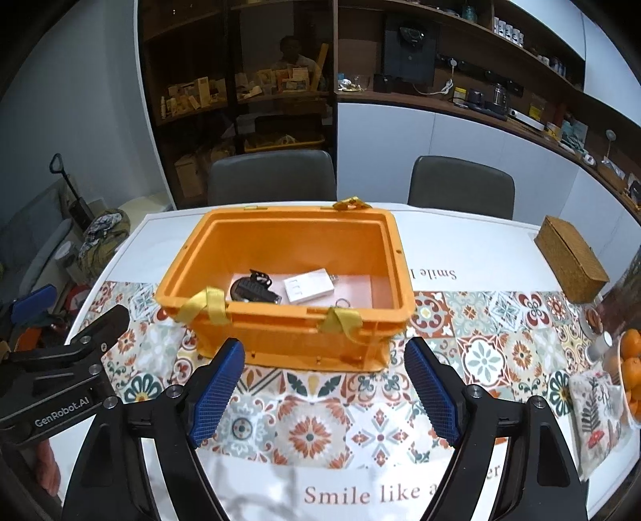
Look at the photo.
[request] In this picture, how far from the camera is the white power adapter near (309, 287)?
[reply] The white power adapter near (309, 287) has a depth from the camera of 400 millimetres.
[request] Give me the depth of the surface at (137, 216).
[reply] From the look of it, the surface at (137, 216) is 1152 millimetres from the camera.
[request] From this vantage point, how far off is the orange crate near (289, 289)?
[reply] The camera is separated from the orange crate near (289, 289) by 398 millimetres.
[request] Depth order question: does the surface at (240, 293) come after the surface at (289, 272) going away from the camera?
[reply] No.
[request] Compare the depth of the surface at (136, 178) and the surface at (156, 335); which is closer to the camera?
[reply] For the surface at (136, 178) versus the surface at (156, 335), closer to the camera is the surface at (156, 335).
[request] Guess how far the black-and-grey gadget near (252, 289) is from the lens.
[reply] In this image, the depth of the black-and-grey gadget near (252, 289) is roughly 360 millimetres.
[request] depth of the surface at (198, 246)
[reply] In camera coordinates, the surface at (198, 246) has a depth of 323 millimetres.
[request] How far does the black-and-grey gadget near (252, 289) sit from the white power adapter near (309, 287)?
[reply] The actual distance between the white power adapter near (309, 287) and the black-and-grey gadget near (252, 289) is close to 92 millimetres.
